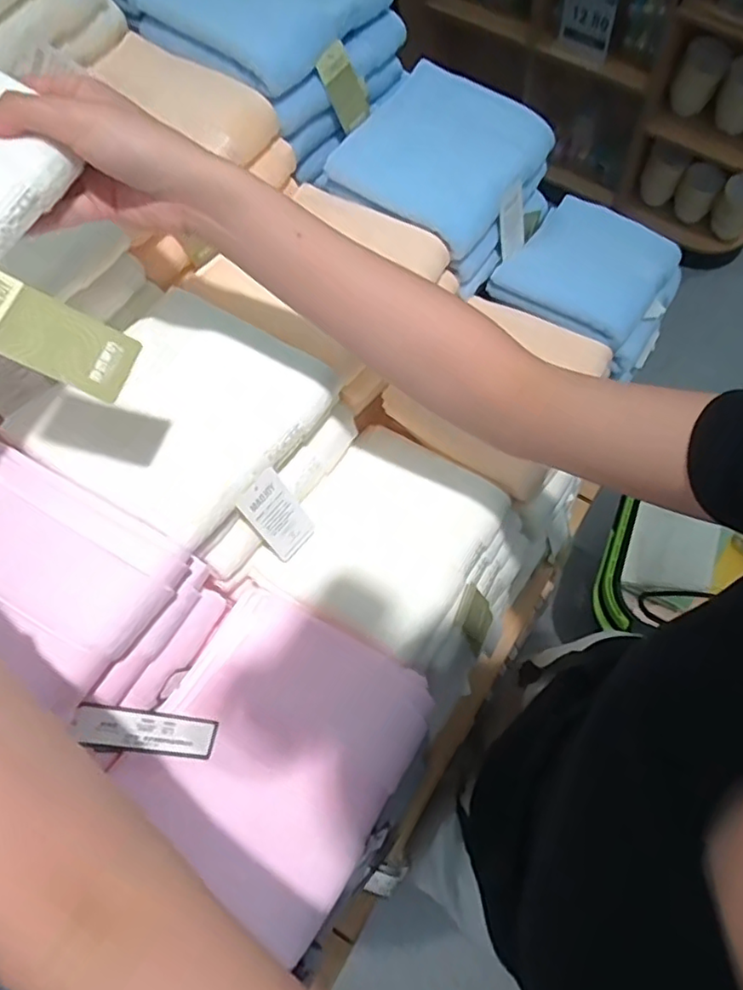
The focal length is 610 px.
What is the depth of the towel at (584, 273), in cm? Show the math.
Opposite edges: (488, 289), (679, 252)
True span ≈ 21.5 cm
Span in the image = √((679 − 488)² + (289 − 252)²) = 195 px
Depth = focal length × true span / span in the image = 610 × 21.5 / 195 = 67.3 cm
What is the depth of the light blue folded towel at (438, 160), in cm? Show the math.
Opposite edges: (378, 105), (528, 195)
True span ≈ 18.0 cm
Span in the image = √((528 − 378)² + (195 − 105)²) = 175 px
Depth = focal length × true span / span in the image = 610 × 18.0 / 175 = 62.7 cm
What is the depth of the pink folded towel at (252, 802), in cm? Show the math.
Opposite edges: (389, 656), (222, 903)
True span ≈ 22.0 cm
Span in the image = √((389 − 222)² + (903 − 656)²) = 298 px
Depth = focal length × true span / span in the image = 610 × 22.0 / 298 = 45.0 cm
